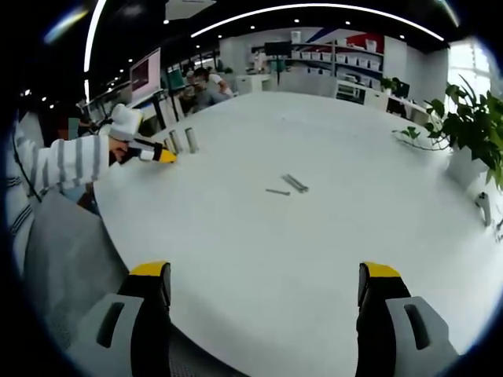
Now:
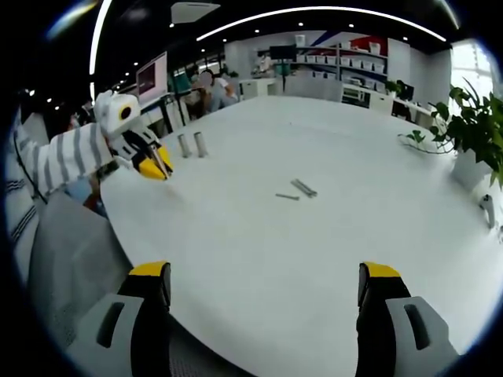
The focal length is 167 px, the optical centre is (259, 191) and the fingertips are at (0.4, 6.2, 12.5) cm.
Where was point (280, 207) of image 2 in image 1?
[272, 203]
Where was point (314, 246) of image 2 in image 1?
[306, 243]
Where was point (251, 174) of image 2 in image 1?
[242, 170]
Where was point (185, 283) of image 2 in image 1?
[181, 282]
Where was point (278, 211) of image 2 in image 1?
[271, 208]
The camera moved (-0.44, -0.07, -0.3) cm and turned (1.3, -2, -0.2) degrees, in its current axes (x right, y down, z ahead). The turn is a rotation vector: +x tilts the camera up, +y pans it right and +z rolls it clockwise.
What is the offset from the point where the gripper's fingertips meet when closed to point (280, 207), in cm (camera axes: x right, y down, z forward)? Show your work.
In image 1: (272, 203)
Lens distortion: small
Without the rotation = (272, 203) rotated by (-1.3, 2, 0.2) degrees = (278, 207)
Shift in x = 278 - 280 = -2 px, too small to triangulate
Depth by eye ~ 25.3 cm
Right of the camera = (x - centre x) * depth / focal length = (280 - 259) * 25.3 / 167 = 3.2 cm
Down from the camera = (y - centre y) * depth / focal length = (207 - 191) * 25.3 / 167 = 2.4 cm
Offset = (right, down, depth) - fingertips = (3.2, 2.4, 25.3) - (0.4, 6.2, 12.5) = (2.8, -3.8, 12.8) cm
Would closing now pinch that exact spot? no
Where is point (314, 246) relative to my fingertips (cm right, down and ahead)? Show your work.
In image 1: (306, 243)
Lens distortion: small
Without the rotation = (306, 243) rotated by (-1.3, 2, 0.2) degrees = (313, 248)
Shift in y = 248 - 246 = 2 px, too small to triangulate
Depth by eye ~ 19.7 cm
Right of the camera ~ 7.0 cm
Down from the camera ~ 6.9 cm
Offset = (right, down, depth) - fingertips = (7.0, 6.9, 19.7) - (0.4, 6.2, 12.5) = (6.6, 0.7, 7.2) cm
Would closing now pinch that exact spot? no
